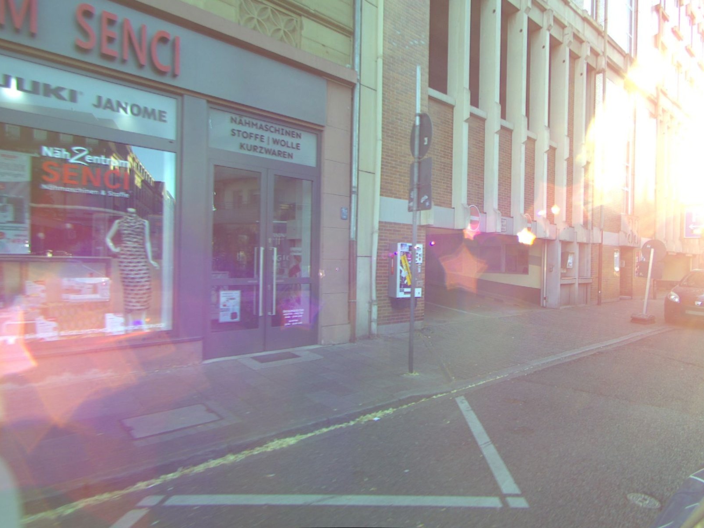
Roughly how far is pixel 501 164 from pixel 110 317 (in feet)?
31.5

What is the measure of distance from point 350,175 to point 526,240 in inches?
352

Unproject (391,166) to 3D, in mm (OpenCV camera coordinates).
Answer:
(772, -1817, 8446)

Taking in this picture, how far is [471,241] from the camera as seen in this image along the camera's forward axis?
16.0m

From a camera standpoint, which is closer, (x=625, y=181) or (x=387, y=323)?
(x=387, y=323)

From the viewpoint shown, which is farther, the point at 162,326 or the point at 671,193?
the point at 671,193

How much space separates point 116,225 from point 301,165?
2.83 m

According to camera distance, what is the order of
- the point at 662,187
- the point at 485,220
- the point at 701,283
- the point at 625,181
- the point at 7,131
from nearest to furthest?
1. the point at 7,131
2. the point at 485,220
3. the point at 701,283
4. the point at 625,181
5. the point at 662,187

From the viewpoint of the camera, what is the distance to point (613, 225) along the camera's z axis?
16005mm

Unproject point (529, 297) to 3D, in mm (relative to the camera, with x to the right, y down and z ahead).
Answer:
(5787, 1038, 14286)

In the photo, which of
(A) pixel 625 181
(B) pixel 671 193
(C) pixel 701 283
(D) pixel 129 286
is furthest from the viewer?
(B) pixel 671 193

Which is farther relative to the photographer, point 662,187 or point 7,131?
point 662,187

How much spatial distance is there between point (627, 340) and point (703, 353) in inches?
61.0

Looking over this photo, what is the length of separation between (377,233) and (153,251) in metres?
3.83

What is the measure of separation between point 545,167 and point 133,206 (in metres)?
10.8

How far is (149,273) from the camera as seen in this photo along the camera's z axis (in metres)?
5.93

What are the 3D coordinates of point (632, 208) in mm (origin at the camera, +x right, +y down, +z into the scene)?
(11484, -2192, 17850)

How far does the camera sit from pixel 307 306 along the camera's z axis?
7859 millimetres

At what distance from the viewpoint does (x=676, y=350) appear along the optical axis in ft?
25.8

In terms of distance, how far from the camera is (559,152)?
13.3 m

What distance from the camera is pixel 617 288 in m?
16.4

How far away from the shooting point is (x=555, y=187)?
13.4 m

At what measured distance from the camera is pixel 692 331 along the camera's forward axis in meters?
10.1
